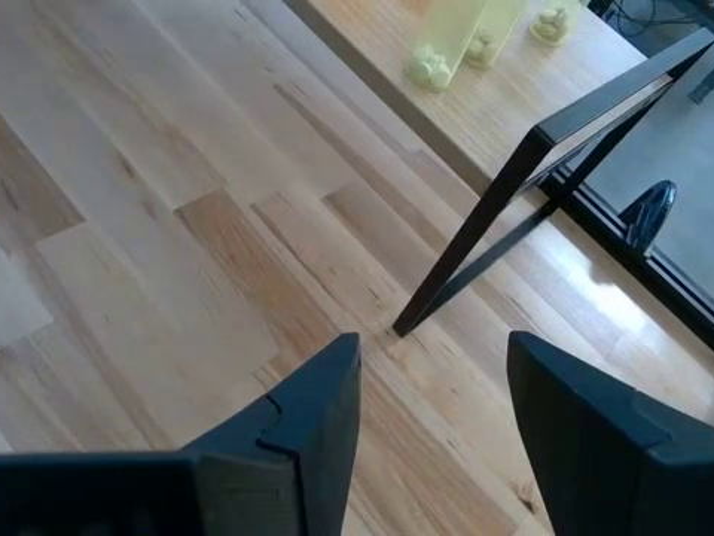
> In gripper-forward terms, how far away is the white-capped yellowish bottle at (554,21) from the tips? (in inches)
8 in
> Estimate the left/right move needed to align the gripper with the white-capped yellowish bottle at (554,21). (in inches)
right 3 in
